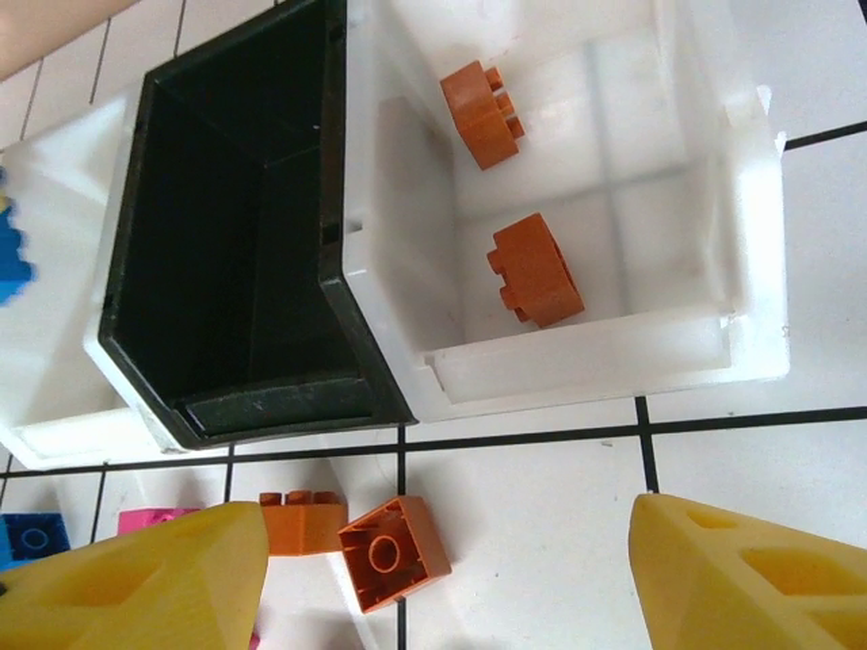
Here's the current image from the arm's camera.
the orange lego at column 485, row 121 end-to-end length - 4.1 cm.
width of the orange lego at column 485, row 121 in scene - 2.6 cm.
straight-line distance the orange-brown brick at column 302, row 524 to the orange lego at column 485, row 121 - 18.0 cm.
